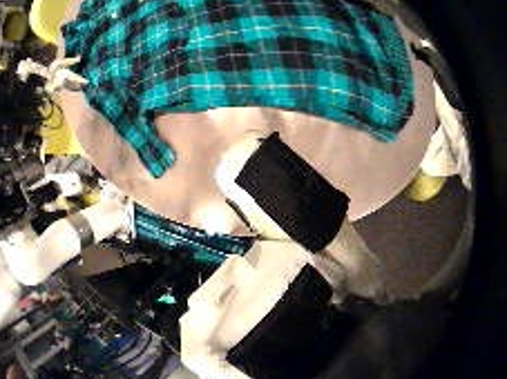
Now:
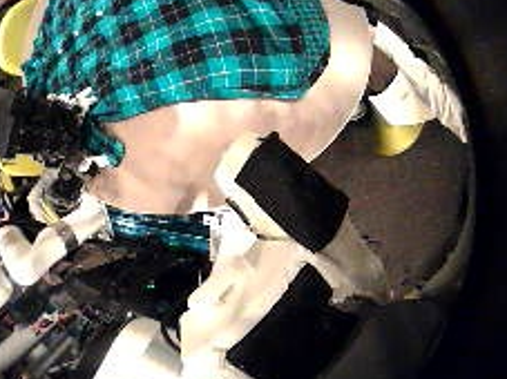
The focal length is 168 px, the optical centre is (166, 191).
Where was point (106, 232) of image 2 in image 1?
[125, 233]
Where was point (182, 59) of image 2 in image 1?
[287, 57]
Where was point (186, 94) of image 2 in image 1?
[284, 99]
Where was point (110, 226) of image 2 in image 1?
[132, 226]
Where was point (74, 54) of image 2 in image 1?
[136, 22]
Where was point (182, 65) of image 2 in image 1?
[285, 65]
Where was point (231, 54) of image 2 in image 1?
[341, 73]
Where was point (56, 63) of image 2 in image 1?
[108, 28]
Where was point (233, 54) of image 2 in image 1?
[343, 74]
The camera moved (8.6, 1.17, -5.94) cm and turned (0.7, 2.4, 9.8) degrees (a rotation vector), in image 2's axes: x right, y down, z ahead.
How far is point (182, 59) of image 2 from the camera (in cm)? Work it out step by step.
Same point in image 1: (287, 57)
Lens distortion: too large to triangulate
Depth ≈ 20.3 cm
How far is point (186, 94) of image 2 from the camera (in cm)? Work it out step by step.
Same point in image 1: (284, 99)
Lens distortion: too large to triangulate
Depth ≈ 21.9 cm
